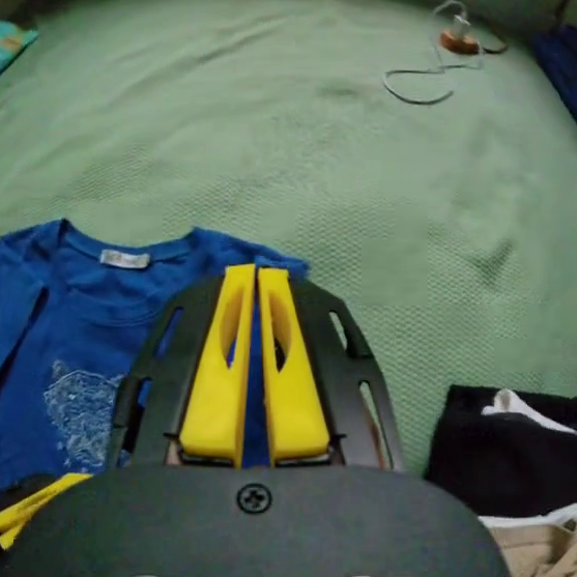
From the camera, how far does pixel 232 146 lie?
0.43m

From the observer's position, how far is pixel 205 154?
41.7 cm

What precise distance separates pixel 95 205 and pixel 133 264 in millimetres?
138

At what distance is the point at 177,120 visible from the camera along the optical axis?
0.44 m

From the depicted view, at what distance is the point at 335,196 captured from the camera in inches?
15.90

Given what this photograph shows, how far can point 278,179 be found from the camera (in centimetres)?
40.9

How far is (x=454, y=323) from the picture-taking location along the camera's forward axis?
0.35 metres

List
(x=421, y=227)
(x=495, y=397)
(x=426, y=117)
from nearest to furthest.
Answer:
(x=495, y=397) < (x=421, y=227) < (x=426, y=117)

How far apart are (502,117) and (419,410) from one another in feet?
2.22

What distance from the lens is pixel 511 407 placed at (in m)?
0.26

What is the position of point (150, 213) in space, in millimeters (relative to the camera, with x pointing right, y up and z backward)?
(-197, 107, -378)

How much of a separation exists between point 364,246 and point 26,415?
54.6 centimetres

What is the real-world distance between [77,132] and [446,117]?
0.75 m

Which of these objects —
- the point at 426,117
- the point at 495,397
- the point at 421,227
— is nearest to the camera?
the point at 495,397

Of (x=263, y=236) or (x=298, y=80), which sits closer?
(x=263, y=236)

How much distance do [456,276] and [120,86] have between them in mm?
733

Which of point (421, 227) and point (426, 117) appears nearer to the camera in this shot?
point (421, 227)

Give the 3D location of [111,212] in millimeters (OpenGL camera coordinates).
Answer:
(-265, 113, -376)

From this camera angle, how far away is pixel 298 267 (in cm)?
35.4

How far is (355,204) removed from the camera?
401 millimetres

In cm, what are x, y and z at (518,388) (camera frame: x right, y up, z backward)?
(32.8, -14.4, -32.5)

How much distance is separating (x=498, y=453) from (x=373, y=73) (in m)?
0.69

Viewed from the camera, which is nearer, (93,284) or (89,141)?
(93,284)
